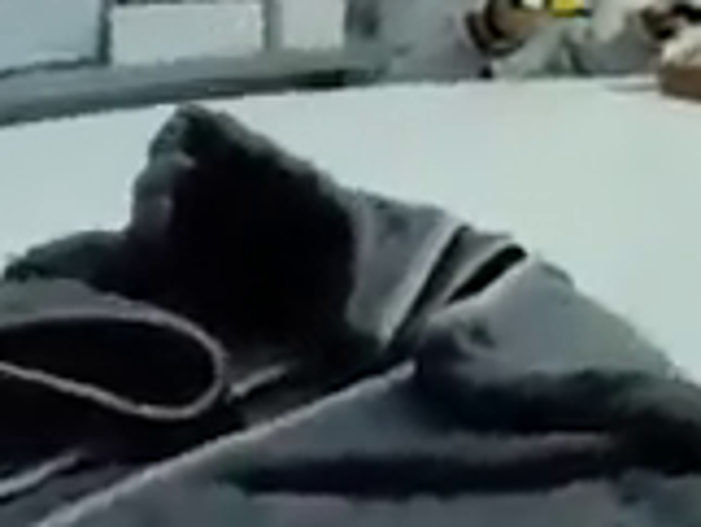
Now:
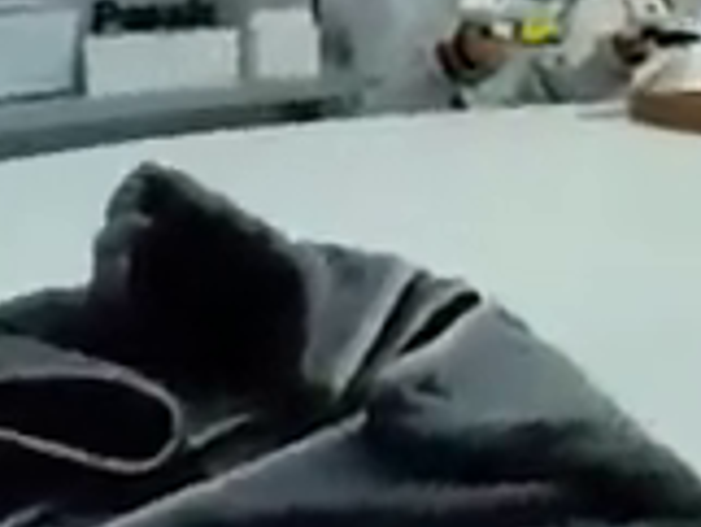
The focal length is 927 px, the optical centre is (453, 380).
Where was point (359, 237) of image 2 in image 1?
[401, 190]
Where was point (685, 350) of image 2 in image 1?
out of view
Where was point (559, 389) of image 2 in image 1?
[608, 341]
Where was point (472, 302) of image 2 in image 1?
[517, 256]
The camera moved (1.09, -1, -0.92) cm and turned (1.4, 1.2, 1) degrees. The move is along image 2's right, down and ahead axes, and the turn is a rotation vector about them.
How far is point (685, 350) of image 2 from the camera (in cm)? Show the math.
Match in image 1: out of view, so can't triangulate
Depth ≈ 48.6 cm
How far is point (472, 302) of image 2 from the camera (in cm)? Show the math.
Match in image 1: (517, 256)
Lens distortion: small
Without the rotation = (517, 256) rotated by (-1.4, -1.2, -1) degrees = (495, 278)
Disparity in y = 278 - 302 = -24 px
Pixels from centre = 278 - 380 = -102 px
Depth = (focal length · move down - pixels from centre · move ahead) / disparity = (927 · (-1) - (-102) · (-0.92)) / (-24) = (-927 - 93.84) / (-24) = -1020.84 / (-24) = 42.5 cm
